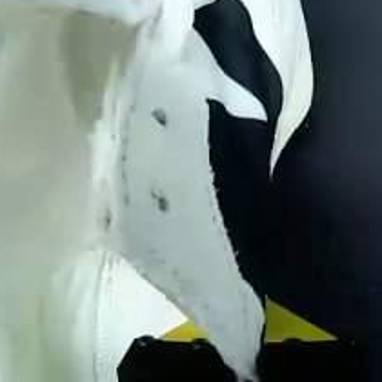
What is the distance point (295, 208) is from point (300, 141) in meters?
0.035

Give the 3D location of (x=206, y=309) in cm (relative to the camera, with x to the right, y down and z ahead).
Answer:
(0.3, 2.7, 8.4)

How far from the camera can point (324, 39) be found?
7.51 inches

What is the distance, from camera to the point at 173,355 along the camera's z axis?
86mm

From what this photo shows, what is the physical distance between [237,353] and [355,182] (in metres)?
0.130

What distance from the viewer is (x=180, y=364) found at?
0.271 ft

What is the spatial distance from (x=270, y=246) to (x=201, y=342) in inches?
4.14

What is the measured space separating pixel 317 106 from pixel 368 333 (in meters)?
0.125

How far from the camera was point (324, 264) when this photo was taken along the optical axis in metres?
0.182

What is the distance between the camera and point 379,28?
0.614ft

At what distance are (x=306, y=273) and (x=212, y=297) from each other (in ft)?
0.372

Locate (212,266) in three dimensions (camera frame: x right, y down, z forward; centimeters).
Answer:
(0.4, 1.7, 8.6)

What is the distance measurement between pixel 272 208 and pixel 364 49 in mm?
104

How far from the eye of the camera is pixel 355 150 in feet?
0.605

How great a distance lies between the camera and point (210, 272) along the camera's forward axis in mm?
85

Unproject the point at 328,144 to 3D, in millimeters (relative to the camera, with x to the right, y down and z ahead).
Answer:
(70, -24, 187)

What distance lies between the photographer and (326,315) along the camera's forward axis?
180 mm

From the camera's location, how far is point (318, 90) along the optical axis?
0.621ft
